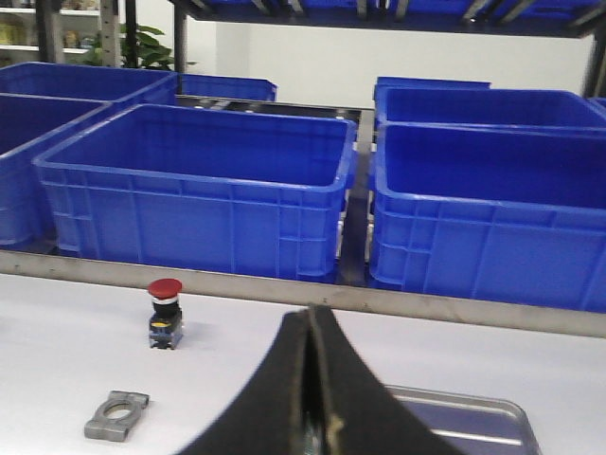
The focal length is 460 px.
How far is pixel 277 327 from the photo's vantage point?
1.930ft

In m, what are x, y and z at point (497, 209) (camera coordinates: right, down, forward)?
(0.219, -0.010, 0.535)

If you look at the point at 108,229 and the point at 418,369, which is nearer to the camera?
the point at 418,369

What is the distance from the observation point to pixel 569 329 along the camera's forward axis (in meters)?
0.593

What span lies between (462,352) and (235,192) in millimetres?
338

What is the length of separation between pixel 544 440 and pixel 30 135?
99.9cm

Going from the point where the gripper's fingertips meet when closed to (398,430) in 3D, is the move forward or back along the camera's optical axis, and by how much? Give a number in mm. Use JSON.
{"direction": "back", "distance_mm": 51}

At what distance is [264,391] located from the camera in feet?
0.257

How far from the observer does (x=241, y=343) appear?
556 millimetres

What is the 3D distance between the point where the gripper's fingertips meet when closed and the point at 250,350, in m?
0.450

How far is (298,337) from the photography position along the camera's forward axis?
97mm

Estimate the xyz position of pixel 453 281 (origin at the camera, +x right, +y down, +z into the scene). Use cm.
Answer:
(18.8, 8.1, 59.8)

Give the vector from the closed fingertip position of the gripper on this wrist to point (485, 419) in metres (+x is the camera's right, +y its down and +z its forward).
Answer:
(0.172, 0.163, 0.336)

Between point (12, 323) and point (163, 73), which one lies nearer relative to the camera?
point (12, 323)

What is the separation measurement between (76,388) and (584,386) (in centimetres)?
53.7

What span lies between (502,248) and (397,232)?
0.125 m

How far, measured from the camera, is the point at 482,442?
0.427 meters

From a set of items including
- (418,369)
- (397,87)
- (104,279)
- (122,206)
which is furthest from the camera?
(397,87)

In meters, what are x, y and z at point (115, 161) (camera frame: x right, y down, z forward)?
(-0.328, -0.096, 0.802)

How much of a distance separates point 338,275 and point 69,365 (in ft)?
1.124

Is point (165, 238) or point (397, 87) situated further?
point (397, 87)

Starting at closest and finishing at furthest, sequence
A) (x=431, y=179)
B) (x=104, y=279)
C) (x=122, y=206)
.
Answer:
1. (x=122, y=206)
2. (x=104, y=279)
3. (x=431, y=179)

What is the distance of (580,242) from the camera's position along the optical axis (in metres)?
0.541

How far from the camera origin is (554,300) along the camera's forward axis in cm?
58.7

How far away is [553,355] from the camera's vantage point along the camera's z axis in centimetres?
55.3

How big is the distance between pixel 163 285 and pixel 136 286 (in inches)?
6.36

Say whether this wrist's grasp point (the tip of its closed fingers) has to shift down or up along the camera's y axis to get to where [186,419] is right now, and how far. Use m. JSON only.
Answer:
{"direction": "down", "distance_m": 0.159}
